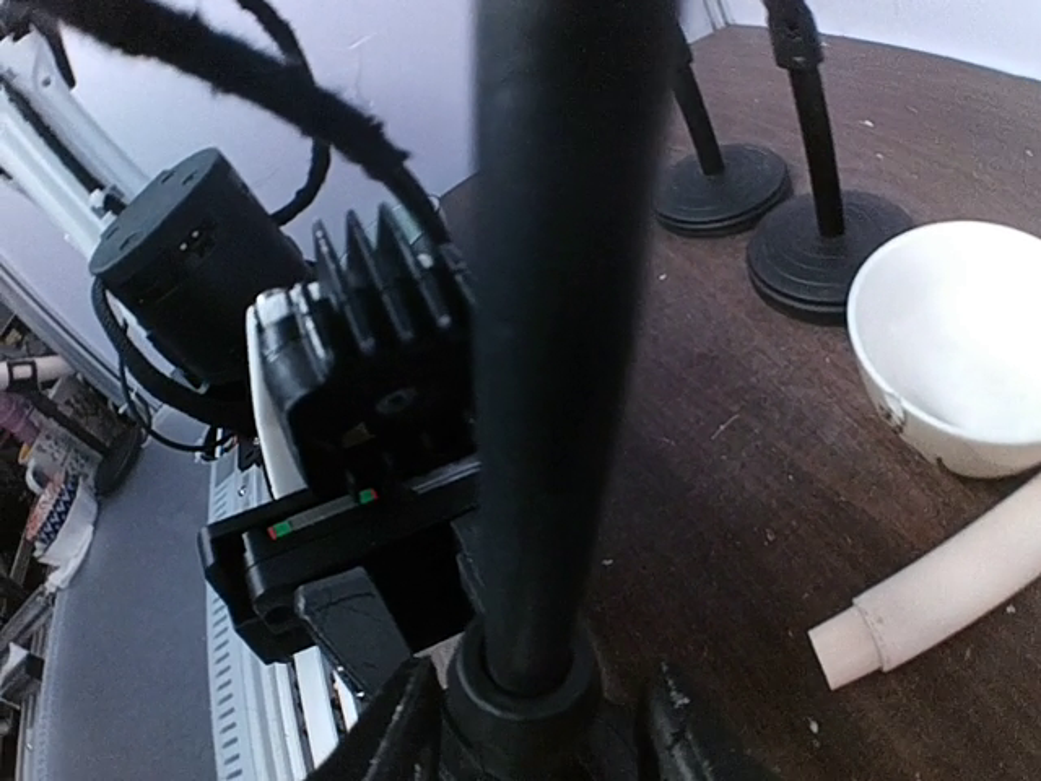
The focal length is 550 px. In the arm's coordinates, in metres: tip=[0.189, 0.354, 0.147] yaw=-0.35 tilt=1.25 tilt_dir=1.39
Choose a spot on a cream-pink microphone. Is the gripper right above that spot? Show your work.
Cream-pink microphone: at (932, 596)
Where the gripper would land: (691, 750)
Gap right in the picture ≈ 0.099 m
Gap up in the picture ≈ 0.026 m
Picture right, in the arm's axes = (cos(yaw), sin(yaw)) = (cos(-0.35), sin(-0.35)) = (0.939, -0.343)
Picture up, in the arm's axes = (-sin(yaw), cos(yaw)) = (0.343, 0.939)
Move = gap right × picture right + gap up × picture up = 0.099 × (0.939, -0.343) + 0.026 × (0.343, 0.939) = (0.102, -0.010) m
Target = tip + move = (0.189, 0.354) + (0.102, -0.010) = (0.291, 0.344) m
Length of the move = √(0.102² + (-0.010)²) = 0.102 m
Lined up (within 0.02 m)? 0.102 ≥ 0.02, so no
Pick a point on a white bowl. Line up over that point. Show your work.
White bowl: at (958, 342)
Where the gripper would land: (691, 750)
Gap right in the picture ≈ 0.167 m
Gap up in the picture ≈ 0.130 m
Picture right, in the arm's axes = (cos(yaw), sin(yaw)) = (cos(-0.35), sin(-0.35)) = (0.939, -0.343)
Picture up, in the arm's axes = (-sin(yaw), cos(yaw)) = (0.343, 0.939)
Move = gap right × picture right + gap up × picture up = 0.167 × (0.939, -0.343) + 0.130 × (0.343, 0.939) = (0.201, 0.065) m
Target = tip + move = (0.189, 0.354) + (0.201, 0.065) = (0.390, 0.419) m
Length of the move = √(0.201² + 0.065²) = 0.211 m
Lined up before the move (within 0.02 m)? 0.211 ≥ 0.02, so no
